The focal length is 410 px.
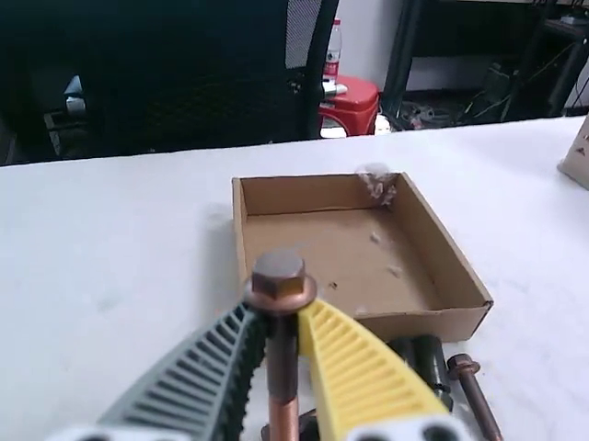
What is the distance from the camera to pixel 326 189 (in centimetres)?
38.8

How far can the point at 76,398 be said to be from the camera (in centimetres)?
21.7

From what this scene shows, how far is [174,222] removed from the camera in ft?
1.108

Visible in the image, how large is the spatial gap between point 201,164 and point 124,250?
0.138 metres

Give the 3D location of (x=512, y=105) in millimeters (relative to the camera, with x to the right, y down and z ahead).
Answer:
(952, -505, 1839)

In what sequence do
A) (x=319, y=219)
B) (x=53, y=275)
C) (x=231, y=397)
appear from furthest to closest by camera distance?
1. (x=319, y=219)
2. (x=53, y=275)
3. (x=231, y=397)

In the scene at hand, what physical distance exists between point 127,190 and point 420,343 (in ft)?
0.860

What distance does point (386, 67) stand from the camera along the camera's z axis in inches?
79.95

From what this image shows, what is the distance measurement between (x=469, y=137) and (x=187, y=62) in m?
0.475

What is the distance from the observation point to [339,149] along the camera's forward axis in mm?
514

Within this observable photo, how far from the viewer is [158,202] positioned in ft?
1.152

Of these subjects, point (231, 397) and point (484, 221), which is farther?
point (484, 221)

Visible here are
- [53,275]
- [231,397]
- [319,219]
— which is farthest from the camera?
[319,219]

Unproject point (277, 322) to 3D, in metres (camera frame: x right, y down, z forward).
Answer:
(-0.005, 0.030, 0.119)

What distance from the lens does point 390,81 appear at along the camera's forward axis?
1.976m

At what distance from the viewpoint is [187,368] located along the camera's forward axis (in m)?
0.094

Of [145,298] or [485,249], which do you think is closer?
[145,298]

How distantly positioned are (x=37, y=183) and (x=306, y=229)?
0.726 feet

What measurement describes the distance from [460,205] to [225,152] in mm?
271

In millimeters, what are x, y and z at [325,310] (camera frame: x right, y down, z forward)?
(8, 24, 112)

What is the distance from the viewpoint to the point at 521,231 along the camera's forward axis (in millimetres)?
468

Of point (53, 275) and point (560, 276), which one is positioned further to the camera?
point (560, 276)

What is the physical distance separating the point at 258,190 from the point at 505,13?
202.7cm
